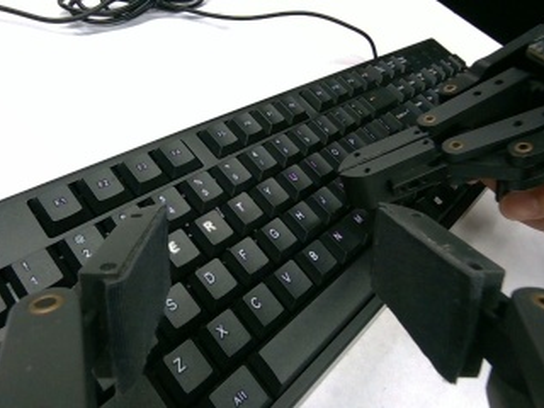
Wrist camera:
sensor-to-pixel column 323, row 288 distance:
16.9 cm
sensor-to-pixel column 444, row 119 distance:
17.5 cm
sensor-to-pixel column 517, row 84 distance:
17.5 cm
